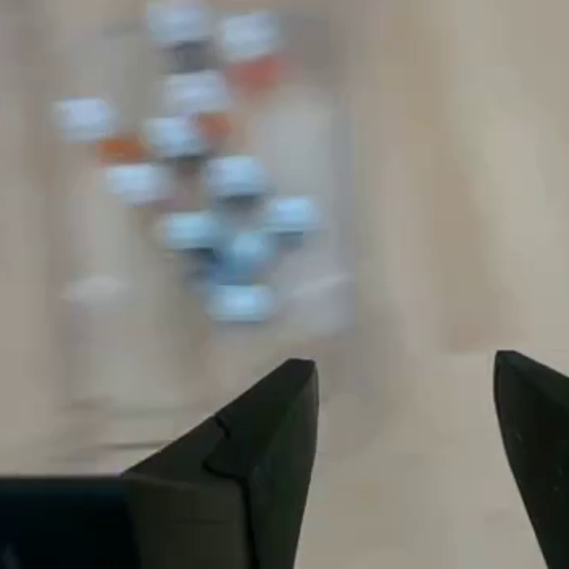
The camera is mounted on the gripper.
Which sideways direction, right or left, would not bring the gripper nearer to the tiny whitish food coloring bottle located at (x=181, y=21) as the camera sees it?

Right.

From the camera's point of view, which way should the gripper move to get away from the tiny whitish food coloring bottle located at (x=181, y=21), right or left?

Right.

